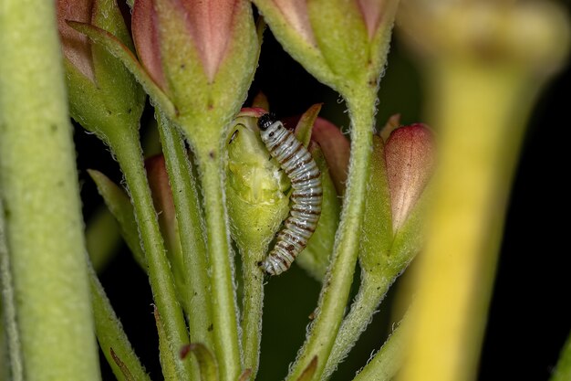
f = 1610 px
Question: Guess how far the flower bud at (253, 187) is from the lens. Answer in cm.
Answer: I'd estimate 6.7 centimeters.

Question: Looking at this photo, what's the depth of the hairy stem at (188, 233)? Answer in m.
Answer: Close to 0.067 meters.

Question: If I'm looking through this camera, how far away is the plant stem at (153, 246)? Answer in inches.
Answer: The depth is 2.7 inches.

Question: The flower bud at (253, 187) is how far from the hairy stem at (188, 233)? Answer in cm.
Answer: Just about 0.3 centimeters.

